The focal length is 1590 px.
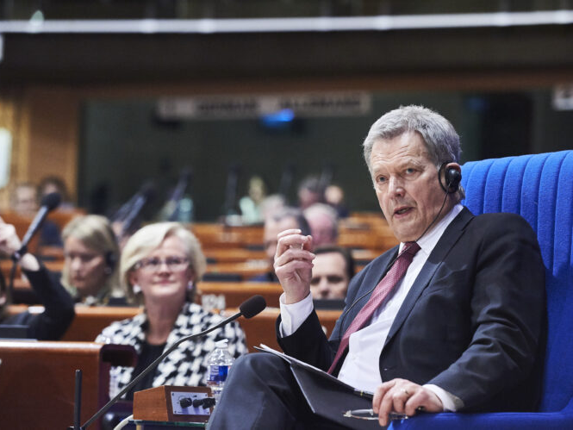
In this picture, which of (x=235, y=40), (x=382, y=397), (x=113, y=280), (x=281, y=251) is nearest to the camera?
(x=382, y=397)

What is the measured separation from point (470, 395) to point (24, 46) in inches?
691

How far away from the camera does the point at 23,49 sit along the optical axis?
793 inches

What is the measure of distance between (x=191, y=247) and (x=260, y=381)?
2.59 metres

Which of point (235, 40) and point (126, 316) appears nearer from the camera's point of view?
point (126, 316)

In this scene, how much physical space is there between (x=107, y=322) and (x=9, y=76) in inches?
620

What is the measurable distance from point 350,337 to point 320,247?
11.4 feet

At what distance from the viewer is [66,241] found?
7.63 metres

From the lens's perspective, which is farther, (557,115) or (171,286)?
(557,115)

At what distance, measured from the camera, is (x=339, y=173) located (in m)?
25.7

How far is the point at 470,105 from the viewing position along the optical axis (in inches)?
907

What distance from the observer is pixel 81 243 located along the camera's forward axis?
7.55 meters

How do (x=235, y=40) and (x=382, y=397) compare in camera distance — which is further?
(x=235, y=40)

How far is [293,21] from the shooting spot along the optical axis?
19.5 m

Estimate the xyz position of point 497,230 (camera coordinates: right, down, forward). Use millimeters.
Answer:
(484, 36, 3657)

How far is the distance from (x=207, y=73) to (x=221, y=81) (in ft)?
3.42

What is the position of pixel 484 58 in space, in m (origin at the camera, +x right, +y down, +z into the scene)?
(2.40, -1.90, 19.34)

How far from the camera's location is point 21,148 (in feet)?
74.4

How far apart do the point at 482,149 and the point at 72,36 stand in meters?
6.66

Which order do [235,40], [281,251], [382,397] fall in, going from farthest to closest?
[235,40] > [281,251] > [382,397]

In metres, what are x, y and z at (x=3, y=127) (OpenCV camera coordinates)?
(-4.04, -1.24, 22.74)

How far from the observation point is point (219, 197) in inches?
1038

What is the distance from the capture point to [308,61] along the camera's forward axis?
1956 cm
